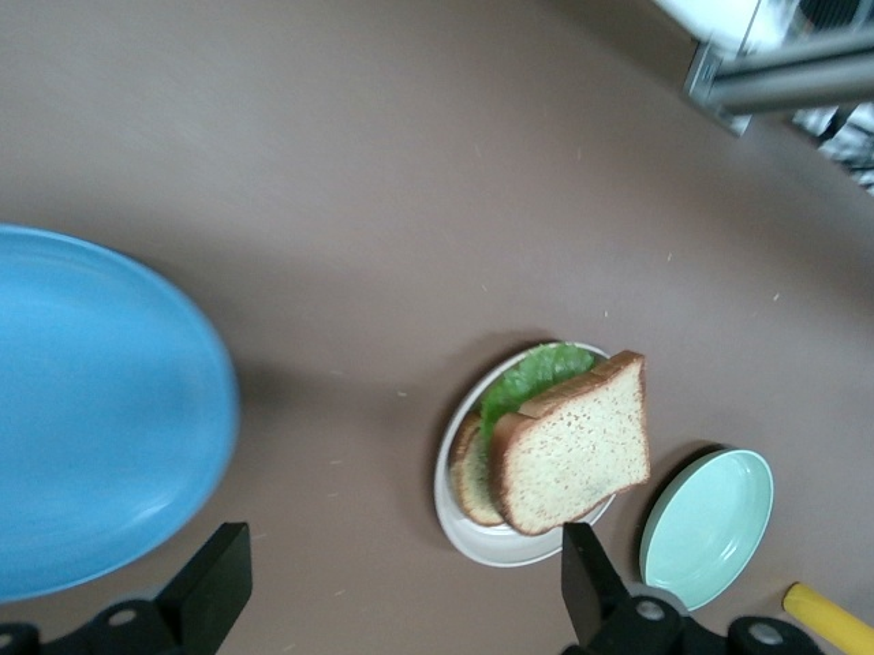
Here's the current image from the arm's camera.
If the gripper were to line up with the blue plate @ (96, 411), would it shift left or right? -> left
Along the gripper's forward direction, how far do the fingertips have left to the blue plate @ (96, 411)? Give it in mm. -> It's 131 mm.
